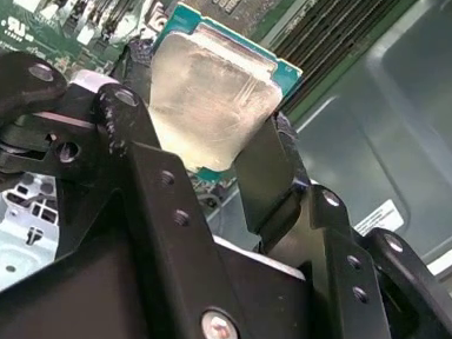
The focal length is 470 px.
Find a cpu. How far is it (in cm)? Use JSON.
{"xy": [215, 86], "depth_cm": 14.2}
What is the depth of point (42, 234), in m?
0.27
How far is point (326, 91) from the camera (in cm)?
30.0
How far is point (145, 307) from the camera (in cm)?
6.8
